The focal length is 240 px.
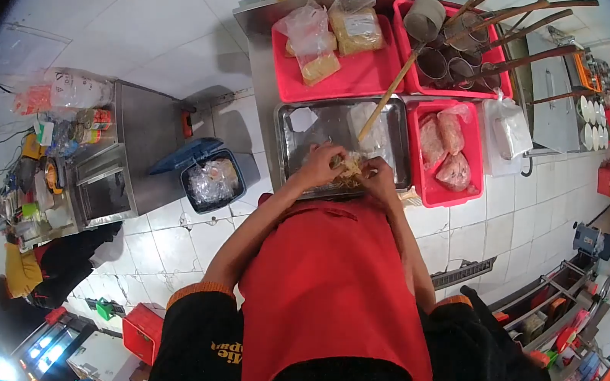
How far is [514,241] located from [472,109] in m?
2.005

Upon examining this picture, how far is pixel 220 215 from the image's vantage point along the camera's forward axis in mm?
1614

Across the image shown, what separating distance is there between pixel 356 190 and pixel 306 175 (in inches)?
8.59

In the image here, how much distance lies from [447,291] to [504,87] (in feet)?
5.994

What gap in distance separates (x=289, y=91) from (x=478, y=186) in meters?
0.644

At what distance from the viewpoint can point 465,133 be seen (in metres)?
0.599

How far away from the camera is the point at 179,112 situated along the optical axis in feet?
4.141

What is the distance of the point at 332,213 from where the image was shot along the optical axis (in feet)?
1.543

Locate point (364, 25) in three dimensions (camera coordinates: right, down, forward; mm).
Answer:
(163, -479, 541)

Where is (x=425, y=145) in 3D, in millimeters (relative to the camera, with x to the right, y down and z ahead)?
(354, -139, 622)

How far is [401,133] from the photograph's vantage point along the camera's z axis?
64.3cm

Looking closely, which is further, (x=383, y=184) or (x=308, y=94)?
(x=308, y=94)

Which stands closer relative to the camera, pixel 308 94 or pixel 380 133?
pixel 380 133

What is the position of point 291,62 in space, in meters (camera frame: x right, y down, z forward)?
(-0.042, -0.378, 0.622)

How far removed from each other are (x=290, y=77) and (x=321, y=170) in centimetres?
31.0

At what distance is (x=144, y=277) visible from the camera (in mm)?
1731

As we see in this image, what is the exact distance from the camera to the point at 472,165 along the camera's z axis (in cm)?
59.8

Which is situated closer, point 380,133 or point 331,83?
point 380,133

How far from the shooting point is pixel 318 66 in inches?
22.84

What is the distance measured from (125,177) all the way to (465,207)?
2.143 metres

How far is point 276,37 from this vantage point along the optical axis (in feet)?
1.903
